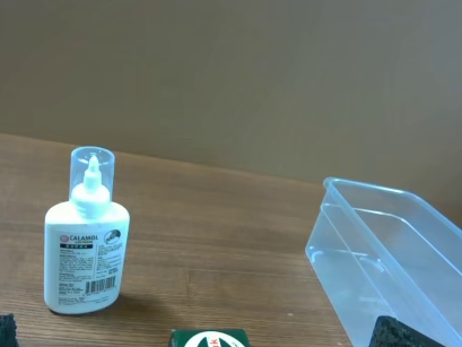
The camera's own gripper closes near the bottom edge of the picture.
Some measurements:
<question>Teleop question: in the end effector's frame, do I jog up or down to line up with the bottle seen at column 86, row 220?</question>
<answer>Down.</answer>
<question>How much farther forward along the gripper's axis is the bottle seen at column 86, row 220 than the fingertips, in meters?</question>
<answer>0.159 m.</answer>
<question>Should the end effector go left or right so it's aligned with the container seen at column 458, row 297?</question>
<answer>Right.</answer>
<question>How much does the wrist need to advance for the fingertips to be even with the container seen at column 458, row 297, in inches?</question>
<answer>9.0 in.</answer>
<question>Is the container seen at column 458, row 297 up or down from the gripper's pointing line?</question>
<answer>Down.</answer>
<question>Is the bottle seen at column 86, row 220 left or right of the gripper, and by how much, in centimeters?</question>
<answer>7.8 cm to the left.</answer>
